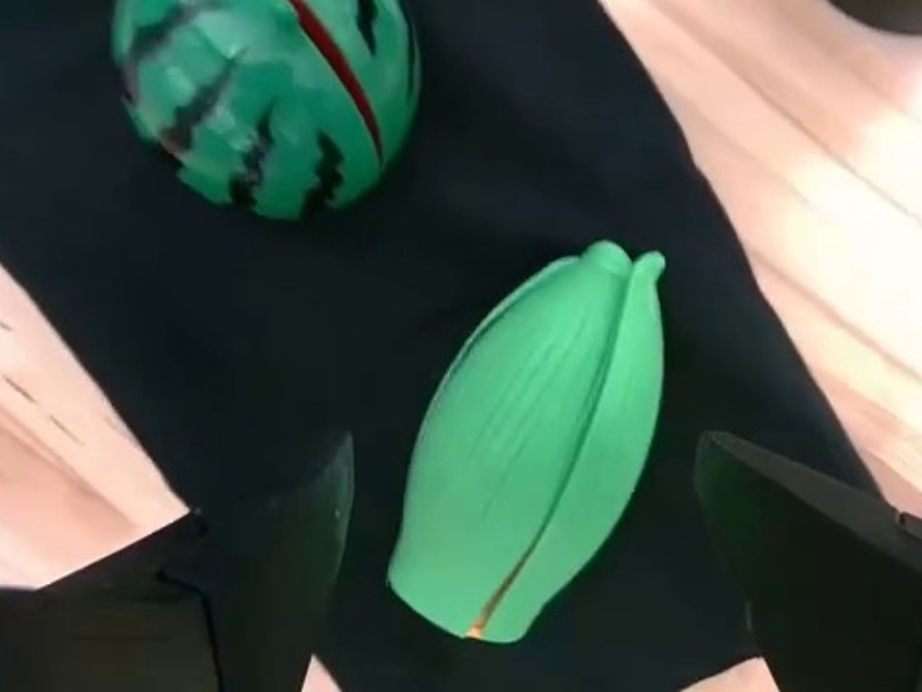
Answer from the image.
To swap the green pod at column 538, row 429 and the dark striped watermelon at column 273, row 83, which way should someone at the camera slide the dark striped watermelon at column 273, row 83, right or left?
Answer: Right
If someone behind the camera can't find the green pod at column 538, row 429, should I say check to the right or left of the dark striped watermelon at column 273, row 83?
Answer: Right
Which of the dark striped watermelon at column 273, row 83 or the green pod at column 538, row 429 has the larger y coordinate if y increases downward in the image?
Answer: The green pod
